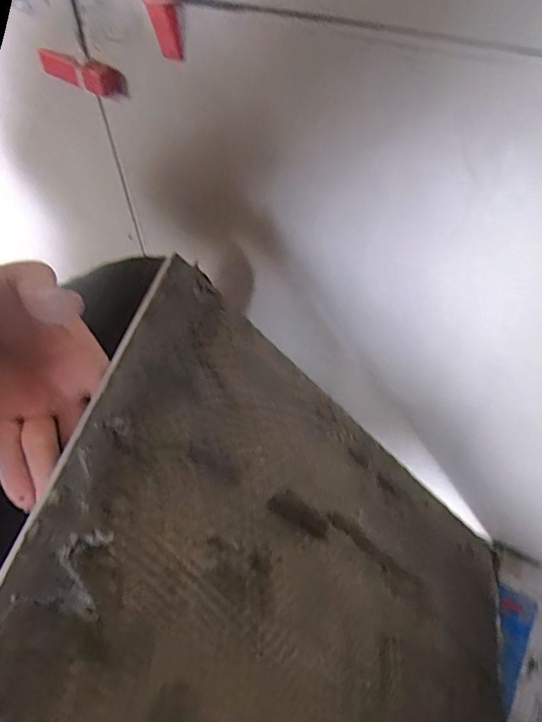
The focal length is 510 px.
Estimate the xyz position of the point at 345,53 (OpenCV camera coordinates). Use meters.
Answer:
(0.047, -0.194, 0.322)

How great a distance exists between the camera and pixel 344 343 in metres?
0.537

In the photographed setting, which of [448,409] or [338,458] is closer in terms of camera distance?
[338,458]

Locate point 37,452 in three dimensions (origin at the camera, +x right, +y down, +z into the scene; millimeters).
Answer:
(-131, 52, 288)

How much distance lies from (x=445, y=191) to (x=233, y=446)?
0.787 feet

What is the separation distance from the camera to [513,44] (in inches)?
11.24

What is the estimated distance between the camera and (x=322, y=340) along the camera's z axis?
1.794 ft

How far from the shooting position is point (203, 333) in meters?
0.381

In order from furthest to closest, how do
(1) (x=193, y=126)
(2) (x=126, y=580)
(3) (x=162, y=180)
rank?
(3) (x=162, y=180), (1) (x=193, y=126), (2) (x=126, y=580)

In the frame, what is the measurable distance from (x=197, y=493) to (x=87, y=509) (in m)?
0.082

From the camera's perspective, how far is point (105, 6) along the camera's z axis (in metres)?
0.381

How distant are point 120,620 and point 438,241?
0.342 m

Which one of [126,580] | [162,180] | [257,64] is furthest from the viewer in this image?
[162,180]

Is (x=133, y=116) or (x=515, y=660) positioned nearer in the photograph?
(x=133, y=116)

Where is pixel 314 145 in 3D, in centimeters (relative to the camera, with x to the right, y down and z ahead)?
(3.4, -16.7, 39.6)

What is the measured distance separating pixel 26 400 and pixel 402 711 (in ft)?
1.307

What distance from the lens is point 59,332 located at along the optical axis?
30.5 centimetres

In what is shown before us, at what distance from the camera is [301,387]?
1.496ft

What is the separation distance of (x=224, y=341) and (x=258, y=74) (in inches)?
7.79

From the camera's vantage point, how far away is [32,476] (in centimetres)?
28.1

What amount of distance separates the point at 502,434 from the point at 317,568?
23.5 centimetres

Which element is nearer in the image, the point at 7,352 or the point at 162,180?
the point at 7,352

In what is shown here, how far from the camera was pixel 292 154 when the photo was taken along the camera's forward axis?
412 millimetres
